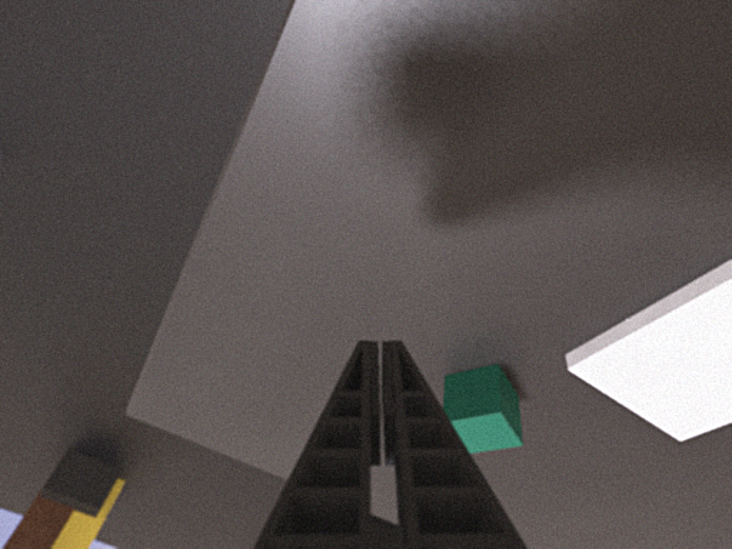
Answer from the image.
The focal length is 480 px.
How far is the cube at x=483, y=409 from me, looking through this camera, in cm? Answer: 24.5cm.
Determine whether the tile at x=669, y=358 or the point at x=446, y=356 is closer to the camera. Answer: The tile at x=669, y=358.
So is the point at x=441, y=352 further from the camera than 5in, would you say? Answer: Yes.
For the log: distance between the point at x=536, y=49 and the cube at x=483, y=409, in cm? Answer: 16.6cm.
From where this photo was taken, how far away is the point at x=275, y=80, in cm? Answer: 17.9cm.
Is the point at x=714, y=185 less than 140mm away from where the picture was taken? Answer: No.
